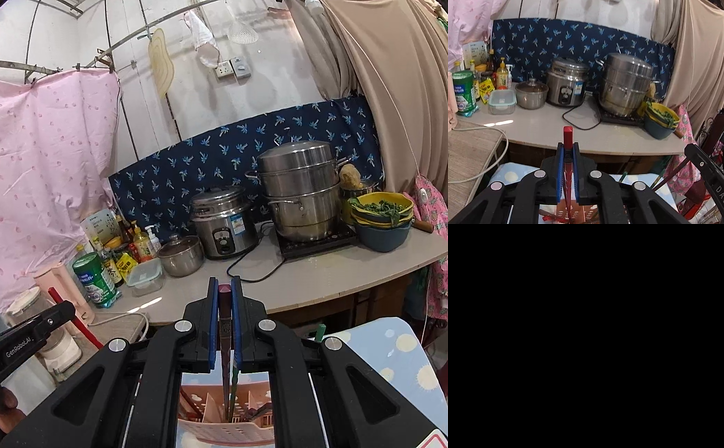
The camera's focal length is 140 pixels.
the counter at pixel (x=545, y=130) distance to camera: 605 millimetres
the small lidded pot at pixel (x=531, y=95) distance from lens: 686 millimetres
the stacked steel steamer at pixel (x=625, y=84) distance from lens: 685 millimetres
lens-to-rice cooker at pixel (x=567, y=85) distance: 741 millimetres
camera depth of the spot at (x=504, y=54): 868 millimetres
